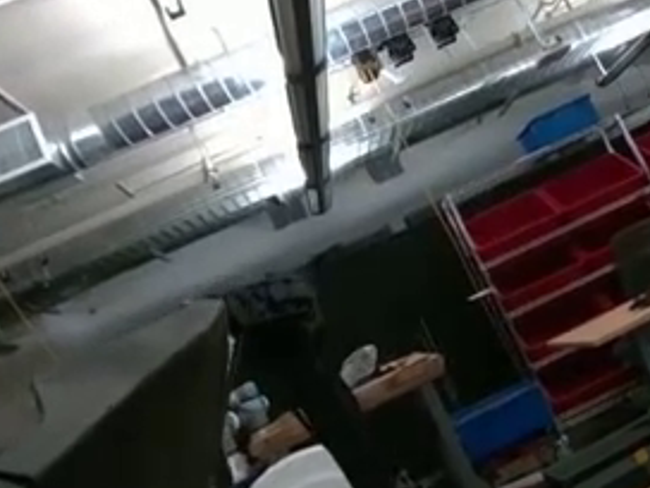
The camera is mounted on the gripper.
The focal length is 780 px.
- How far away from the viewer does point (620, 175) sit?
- 4.58 m.
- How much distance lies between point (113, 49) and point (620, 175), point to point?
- 3.00 m.
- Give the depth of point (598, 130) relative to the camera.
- 4.70 m.
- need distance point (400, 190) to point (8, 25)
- 2.63 m.
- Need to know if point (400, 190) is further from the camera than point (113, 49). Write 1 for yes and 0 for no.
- 1
